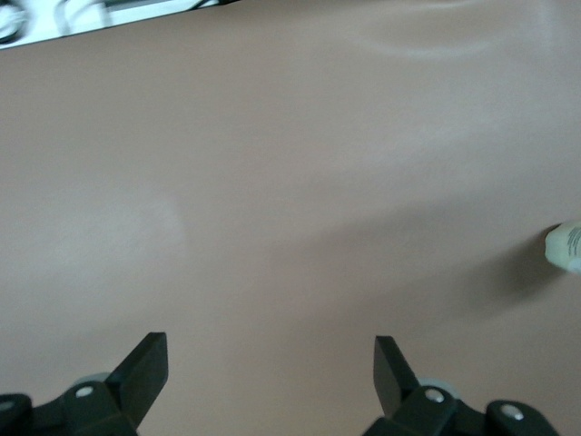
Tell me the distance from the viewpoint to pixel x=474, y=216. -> 0.508 m.
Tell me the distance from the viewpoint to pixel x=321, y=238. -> 0.487 m.
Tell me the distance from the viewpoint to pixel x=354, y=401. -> 0.501 m.
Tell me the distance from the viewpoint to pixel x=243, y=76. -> 0.467 m.
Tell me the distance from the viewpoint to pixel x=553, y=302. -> 0.526 m.
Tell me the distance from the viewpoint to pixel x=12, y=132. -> 0.440 m.
